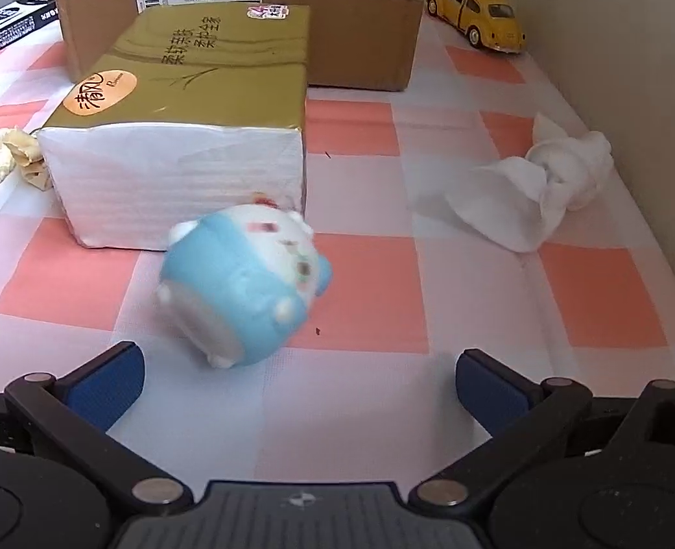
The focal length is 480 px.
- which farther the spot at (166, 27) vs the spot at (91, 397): The spot at (166, 27).
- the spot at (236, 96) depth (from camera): 16 cm.
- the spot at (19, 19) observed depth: 33 cm.
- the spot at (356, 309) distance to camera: 17 cm.
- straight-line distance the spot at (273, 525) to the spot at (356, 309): 12 cm.
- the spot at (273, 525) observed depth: 5 cm.
